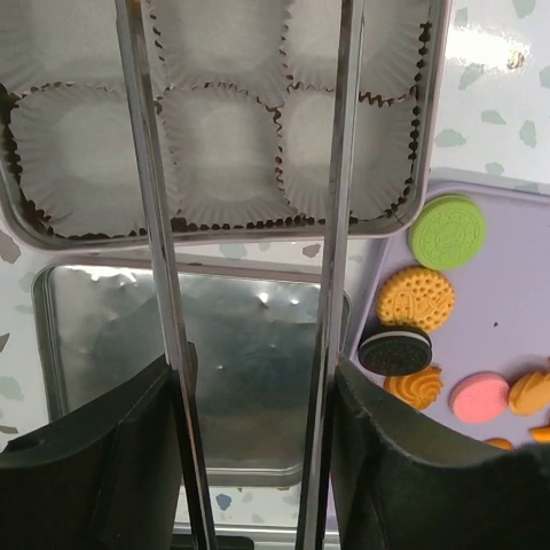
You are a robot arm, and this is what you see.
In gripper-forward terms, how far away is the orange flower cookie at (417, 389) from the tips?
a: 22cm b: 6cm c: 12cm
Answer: b
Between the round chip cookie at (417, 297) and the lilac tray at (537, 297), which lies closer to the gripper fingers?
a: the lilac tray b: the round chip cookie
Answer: b
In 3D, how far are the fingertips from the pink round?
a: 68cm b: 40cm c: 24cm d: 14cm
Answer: c
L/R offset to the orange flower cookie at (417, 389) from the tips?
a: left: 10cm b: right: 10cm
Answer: b
